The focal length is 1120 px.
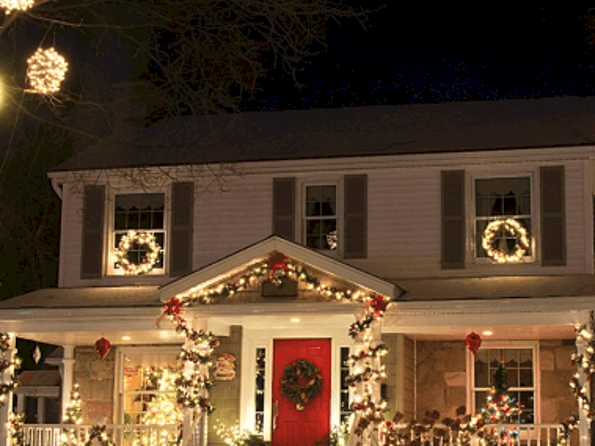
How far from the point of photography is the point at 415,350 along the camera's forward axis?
18.4m

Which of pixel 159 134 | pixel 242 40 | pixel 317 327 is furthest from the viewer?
pixel 159 134

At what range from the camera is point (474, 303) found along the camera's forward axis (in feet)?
53.4

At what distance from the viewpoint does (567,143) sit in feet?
58.2

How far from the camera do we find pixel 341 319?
17586mm

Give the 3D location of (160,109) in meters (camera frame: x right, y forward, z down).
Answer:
(-2.52, 21.01, -2.10)

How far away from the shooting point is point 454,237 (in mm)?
18231

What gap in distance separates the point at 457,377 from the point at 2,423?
7.25 meters

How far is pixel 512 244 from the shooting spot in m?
18.0

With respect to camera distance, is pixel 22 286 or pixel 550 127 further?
pixel 22 286

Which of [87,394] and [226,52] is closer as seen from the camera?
[226,52]

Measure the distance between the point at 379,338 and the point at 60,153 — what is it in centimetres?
1730

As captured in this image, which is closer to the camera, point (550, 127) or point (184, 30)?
point (184, 30)

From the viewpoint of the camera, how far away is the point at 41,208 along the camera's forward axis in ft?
102

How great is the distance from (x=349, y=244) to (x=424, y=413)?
3.06m

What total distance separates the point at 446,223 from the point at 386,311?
2.36 meters

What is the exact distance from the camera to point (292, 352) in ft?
59.3

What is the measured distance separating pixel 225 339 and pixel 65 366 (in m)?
3.40

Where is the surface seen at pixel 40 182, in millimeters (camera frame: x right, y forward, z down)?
(-7074, 31281, -1092)

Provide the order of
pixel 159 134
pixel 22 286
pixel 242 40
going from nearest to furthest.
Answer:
pixel 242 40 < pixel 159 134 < pixel 22 286

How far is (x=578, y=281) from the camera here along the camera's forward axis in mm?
16785

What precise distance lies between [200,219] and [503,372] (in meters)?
5.79

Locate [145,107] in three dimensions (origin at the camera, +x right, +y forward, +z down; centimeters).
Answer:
(-292, 2184, -221)
